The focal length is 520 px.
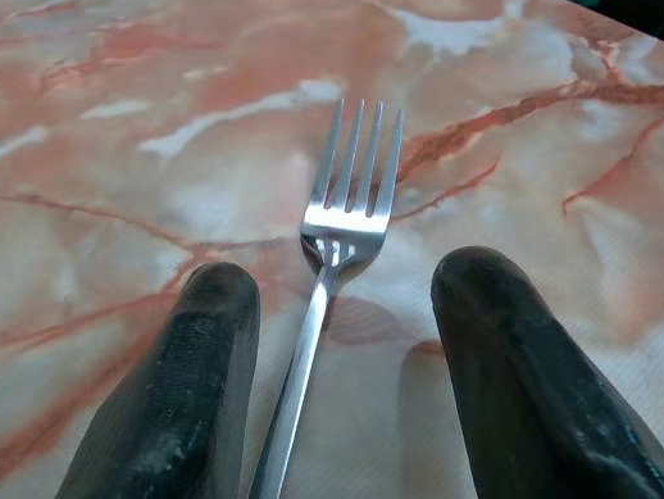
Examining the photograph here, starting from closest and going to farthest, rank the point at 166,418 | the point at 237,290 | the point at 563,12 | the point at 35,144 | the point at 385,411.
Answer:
the point at 166,418 < the point at 237,290 < the point at 385,411 < the point at 35,144 < the point at 563,12

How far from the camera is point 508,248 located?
0.498ft

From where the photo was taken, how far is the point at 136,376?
0.064m

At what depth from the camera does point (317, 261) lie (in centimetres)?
14.4

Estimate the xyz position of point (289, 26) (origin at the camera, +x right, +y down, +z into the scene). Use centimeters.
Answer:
(-1.9, -9.8, 22.9)

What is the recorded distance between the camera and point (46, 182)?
16.7 centimetres

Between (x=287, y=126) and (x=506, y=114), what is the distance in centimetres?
8.0

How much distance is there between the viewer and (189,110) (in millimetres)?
191

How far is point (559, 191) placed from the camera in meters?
0.167

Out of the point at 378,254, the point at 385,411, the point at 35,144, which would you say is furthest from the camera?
the point at 35,144

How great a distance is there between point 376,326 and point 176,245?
2.50 inches

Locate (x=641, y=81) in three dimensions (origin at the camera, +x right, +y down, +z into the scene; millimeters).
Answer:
(122, -66, 208)

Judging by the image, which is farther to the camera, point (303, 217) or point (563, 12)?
point (563, 12)

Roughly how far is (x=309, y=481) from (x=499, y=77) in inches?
6.65

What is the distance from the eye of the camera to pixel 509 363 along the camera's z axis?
0.069 meters

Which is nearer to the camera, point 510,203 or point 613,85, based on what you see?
point 510,203

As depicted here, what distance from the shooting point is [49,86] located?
7.95 inches

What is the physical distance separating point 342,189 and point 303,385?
0.064 m

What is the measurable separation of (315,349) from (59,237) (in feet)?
0.284

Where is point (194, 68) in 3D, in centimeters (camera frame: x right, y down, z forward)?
(-5.6, -7.3, 20.9)

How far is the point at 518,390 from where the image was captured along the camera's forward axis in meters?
0.066

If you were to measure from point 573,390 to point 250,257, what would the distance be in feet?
0.331

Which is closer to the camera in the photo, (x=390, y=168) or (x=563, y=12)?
(x=390, y=168)
